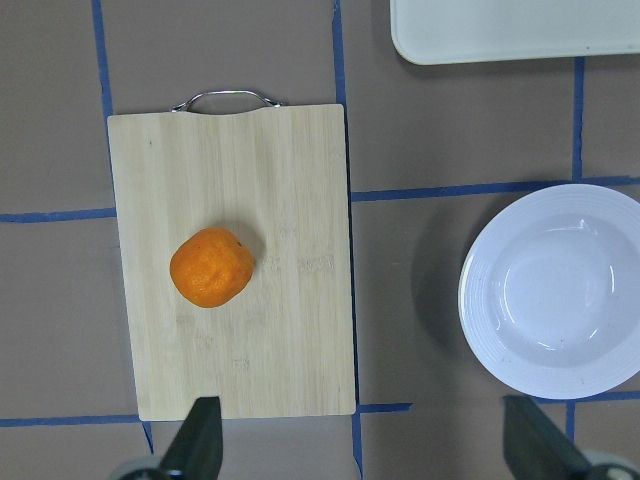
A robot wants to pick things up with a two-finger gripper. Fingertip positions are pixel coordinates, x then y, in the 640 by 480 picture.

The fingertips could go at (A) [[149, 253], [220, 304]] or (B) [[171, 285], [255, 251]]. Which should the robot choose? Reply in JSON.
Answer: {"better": "B", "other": "slips"}

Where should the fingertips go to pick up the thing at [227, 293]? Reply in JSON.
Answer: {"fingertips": [[177, 238], [246, 296]]}

